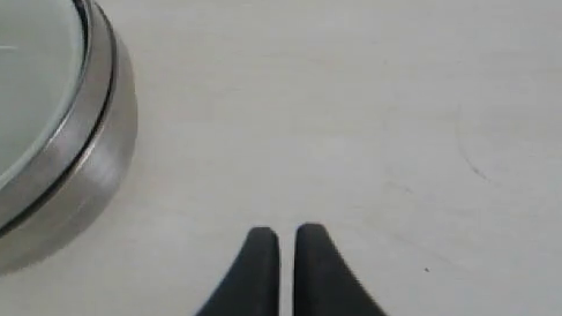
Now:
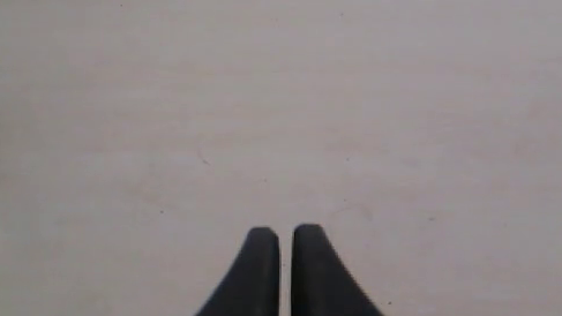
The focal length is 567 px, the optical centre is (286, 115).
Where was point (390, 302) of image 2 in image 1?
out of view
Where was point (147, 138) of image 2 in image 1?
[372, 121]
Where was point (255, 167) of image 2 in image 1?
out of view
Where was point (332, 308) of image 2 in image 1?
on the gripper
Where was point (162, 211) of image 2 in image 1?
[427, 276]
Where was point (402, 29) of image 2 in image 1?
out of view
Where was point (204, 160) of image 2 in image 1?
[477, 176]
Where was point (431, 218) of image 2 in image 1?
out of view
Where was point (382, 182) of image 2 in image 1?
out of view
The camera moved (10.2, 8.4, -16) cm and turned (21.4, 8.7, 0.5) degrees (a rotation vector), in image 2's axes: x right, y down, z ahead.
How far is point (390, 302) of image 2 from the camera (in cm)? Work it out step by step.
In image 1: out of view, so can't triangulate
Estimated depth ≈ 29.2 cm
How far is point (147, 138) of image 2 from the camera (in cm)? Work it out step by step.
In image 1: (372, 121)
Lens distortion: small
Without the rotation = (372, 121) rotated by (-21.4, -8.7, -0.5) degrees = (289, 343)
Parallax in y = 343 - 138 = 205 px
Pixels from centre = 343 - 115 = 228 px
Depth = (focal length * move down - pixels from centre * move ahead) / parallax = (567 * 8.4 - 228 * (-16)) / 205 = (4762.8 - (-3648)) / 205 = 8410.8 / 205 = 41.0 cm
